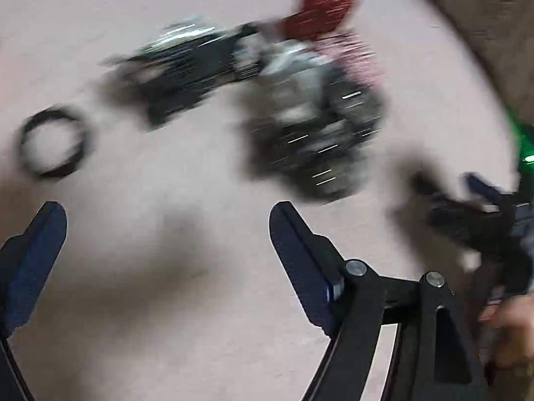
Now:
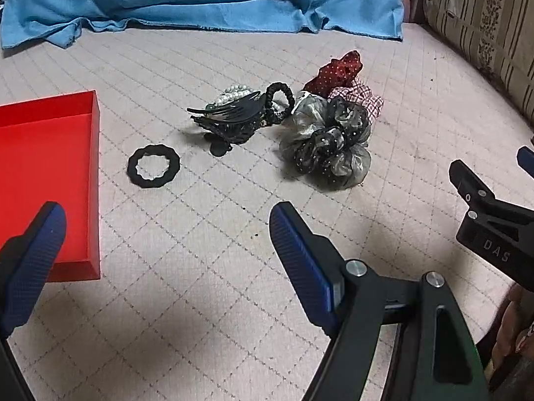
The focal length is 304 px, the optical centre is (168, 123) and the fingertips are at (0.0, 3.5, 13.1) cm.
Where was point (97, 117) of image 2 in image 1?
out of view
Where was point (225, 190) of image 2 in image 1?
[157, 192]
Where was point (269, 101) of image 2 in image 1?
[233, 50]
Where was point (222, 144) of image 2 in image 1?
[158, 109]
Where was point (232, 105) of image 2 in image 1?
[178, 51]
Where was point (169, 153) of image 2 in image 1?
[78, 122]
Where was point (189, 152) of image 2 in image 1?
[109, 120]
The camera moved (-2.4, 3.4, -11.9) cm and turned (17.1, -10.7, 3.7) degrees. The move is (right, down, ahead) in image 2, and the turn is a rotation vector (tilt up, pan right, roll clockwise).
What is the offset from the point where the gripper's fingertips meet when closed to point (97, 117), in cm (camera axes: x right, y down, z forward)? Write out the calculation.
In image 1: out of view, so can't triangulate
Estimated depth ≈ 36.9 cm
Right of the camera ≈ -8.9 cm
Down from the camera ≈ -0.7 cm
From the fingertips = (right, down, depth) − fingertips = (-8.9, -0.7, 36.9) − (0.0, 3.5, 13.1) = (-8.9, -4.2, 23.8) cm
Is that point where the fingertips would close? no
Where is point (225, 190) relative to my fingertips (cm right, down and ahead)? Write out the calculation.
In image 1: (157, 192)
Lens distortion: small
With the camera's turn undone = (157, 192) rotated by (-17.1, 10.7, -3.7) degrees = (225, 298)
Parallax in y = 298 − 190 = 108 px
Pixels from centre = 298 − 123 = 175 px
Depth = (focal length × move down − pixels from centre × move ahead) / parallax = (304 × 3.4 − 175 × (-11.9)) / 108 = (1033.6 − (-2082.5)) / 108 = 3116.1 / 108 = 28.9 cm
Right of the camera ≈ 5.5 cm
Down from the camera ≈ 6.6 cm
From the fingertips = (right, down, depth) − fingertips = (5.5, 6.6, 28.9) − (0.0, 3.5, 13.1) = (5.5, 3.1, 15.8) cm
Is that point where the fingertips would close? no
